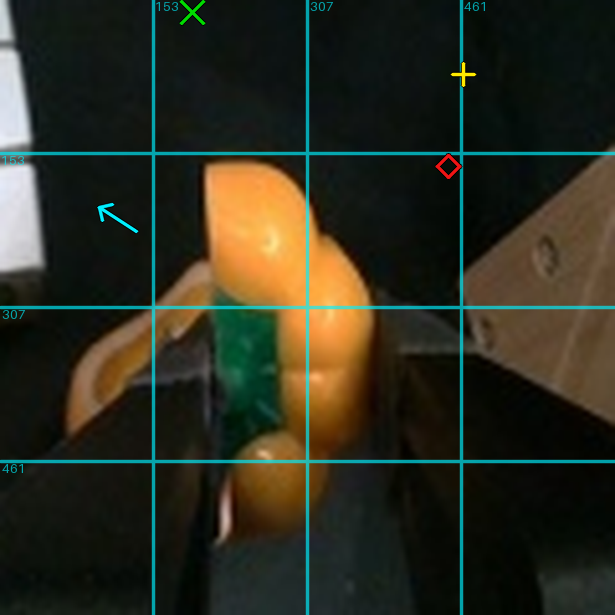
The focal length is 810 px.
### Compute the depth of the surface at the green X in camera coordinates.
Somewhere near 28.8 cm.

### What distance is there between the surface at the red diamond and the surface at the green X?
10.6 cm or so.

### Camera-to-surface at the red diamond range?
That's 31.0 cm.

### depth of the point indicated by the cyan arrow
Roughly 25.2 cm.

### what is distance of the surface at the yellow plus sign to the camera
Roughly 32.8 cm.

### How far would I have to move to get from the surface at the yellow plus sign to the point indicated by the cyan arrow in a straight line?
That's roughly 15.8 cm.

